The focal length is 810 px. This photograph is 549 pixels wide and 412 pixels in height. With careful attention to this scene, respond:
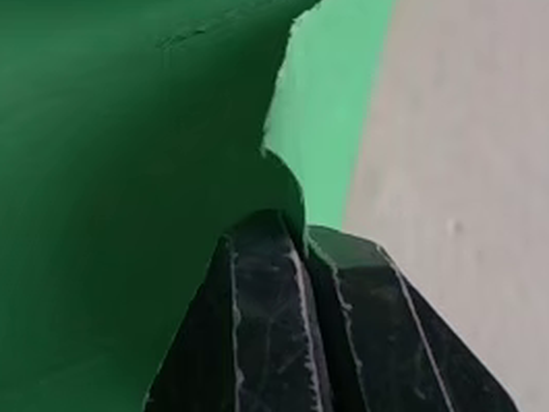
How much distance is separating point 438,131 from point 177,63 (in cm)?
4.1

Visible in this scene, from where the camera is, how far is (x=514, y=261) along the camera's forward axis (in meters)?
0.119

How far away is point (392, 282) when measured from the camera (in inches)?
3.05

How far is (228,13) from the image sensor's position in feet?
0.403

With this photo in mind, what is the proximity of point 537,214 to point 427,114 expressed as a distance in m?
0.022

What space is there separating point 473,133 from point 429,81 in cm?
1.0

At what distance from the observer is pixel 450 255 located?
11.9 centimetres

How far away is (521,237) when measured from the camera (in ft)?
0.394

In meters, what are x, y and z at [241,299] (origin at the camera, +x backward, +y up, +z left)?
(-0.073, -0.008, 0.003)

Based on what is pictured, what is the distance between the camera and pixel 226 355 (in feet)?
0.222

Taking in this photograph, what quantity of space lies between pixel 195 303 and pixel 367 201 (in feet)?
0.156

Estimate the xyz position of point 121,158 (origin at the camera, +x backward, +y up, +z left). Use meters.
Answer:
(-0.122, 0.007, 0.023)

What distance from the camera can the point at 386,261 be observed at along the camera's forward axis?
0.268 feet

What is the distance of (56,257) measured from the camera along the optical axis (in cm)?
12.0

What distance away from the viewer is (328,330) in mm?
73

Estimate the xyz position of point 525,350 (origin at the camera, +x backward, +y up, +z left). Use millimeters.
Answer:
(-117, -20, -35)
